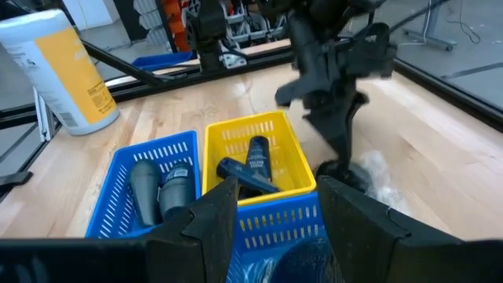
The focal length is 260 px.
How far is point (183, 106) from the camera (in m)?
0.54
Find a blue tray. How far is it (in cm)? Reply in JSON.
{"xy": [171, 149], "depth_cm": 35.7}
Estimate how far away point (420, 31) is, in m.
2.80
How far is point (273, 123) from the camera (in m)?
0.36
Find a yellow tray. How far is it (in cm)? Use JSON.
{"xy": [229, 134], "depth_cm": 36.3}
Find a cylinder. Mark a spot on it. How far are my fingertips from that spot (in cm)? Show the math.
Where the fingertips would meet: at (277, 186), depth: about 10.9 cm
Cylinder: at (39, 38), depth: about 40.6 cm
Ahead = object depth - fingertip depth = 40.6 - 10.9 = 29.7 cm
Right of the fingertips: about -35.3 cm
Down from the fingertips: about -18.8 cm
Distance = sqrt(ahead^2 + right^2 + down^2) = sqrt(29.7^2 + (-35.3)^2 + (-18.8)^2) = 49.8 cm
